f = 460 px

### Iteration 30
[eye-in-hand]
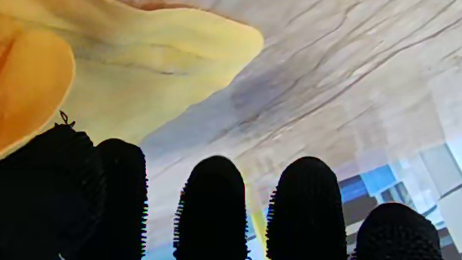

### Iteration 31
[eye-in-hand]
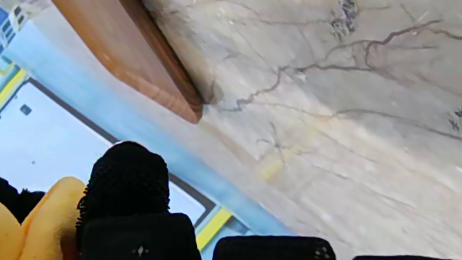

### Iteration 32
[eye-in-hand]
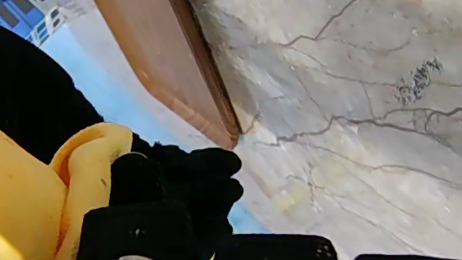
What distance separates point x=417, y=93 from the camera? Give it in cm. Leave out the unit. 20.3
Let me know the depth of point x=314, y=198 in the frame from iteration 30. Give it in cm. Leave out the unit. 11.7
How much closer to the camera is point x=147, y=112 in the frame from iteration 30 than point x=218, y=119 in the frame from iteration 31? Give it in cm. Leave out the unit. 26.1
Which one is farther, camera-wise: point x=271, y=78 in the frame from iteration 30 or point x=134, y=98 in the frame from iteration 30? point x=271, y=78 in the frame from iteration 30
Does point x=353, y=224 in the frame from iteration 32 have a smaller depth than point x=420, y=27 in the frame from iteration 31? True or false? False
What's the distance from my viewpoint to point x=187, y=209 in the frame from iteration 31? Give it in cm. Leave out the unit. 56.6
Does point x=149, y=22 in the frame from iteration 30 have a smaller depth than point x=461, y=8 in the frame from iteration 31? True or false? True
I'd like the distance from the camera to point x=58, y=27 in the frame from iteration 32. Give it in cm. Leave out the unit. 91.0
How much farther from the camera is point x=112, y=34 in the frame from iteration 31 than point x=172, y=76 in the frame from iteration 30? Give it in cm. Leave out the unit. 29.9
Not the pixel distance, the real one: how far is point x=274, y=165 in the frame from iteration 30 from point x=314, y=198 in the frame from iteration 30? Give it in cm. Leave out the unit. 15.9
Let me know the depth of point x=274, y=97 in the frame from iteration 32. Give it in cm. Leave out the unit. 32.2
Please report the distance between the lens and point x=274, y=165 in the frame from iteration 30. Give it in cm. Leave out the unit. 27.5
